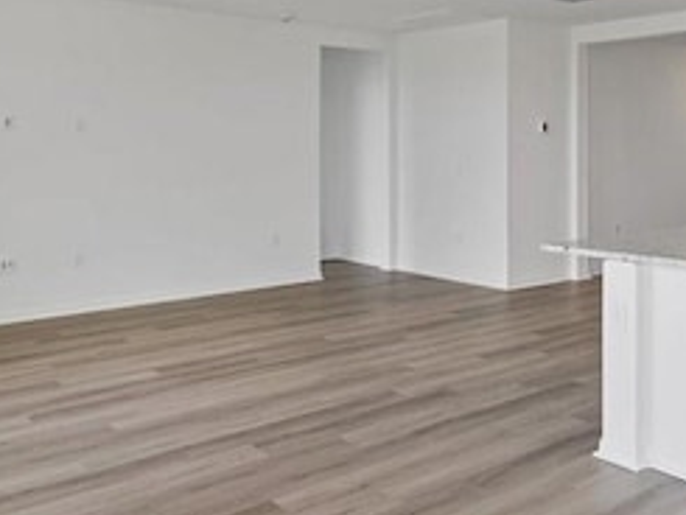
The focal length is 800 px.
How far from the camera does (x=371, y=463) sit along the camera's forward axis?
3715 mm

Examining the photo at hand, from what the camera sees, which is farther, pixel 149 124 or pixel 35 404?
pixel 149 124

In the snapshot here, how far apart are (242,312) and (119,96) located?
217 centimetres

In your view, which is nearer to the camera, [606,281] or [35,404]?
[606,281]

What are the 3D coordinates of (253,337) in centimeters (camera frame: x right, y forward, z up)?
(-62, 619, -55)

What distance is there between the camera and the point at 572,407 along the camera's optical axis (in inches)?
169

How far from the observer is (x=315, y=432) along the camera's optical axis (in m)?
4.13

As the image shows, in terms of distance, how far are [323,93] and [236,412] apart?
617 cm

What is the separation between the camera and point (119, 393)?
4955 millimetres

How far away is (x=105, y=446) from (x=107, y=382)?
1100mm

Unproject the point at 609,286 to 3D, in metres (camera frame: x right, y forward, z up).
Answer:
(1.23, 3.59, -0.13)

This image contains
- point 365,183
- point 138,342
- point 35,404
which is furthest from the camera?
point 365,183

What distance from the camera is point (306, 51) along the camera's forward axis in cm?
817

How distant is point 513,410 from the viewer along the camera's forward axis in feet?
14.1

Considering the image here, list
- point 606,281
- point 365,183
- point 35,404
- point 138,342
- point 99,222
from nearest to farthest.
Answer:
point 606,281
point 35,404
point 138,342
point 99,222
point 365,183

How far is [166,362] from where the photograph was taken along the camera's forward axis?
5.59 meters

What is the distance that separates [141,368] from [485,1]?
394 cm

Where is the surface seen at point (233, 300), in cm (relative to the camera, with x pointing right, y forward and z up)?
(-95, 762, -35)

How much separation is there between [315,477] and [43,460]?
50.6 inches

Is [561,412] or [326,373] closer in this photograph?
[561,412]

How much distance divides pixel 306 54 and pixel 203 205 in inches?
73.7

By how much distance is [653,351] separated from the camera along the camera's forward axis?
138 inches

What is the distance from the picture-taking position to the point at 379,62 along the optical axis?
9.01 metres
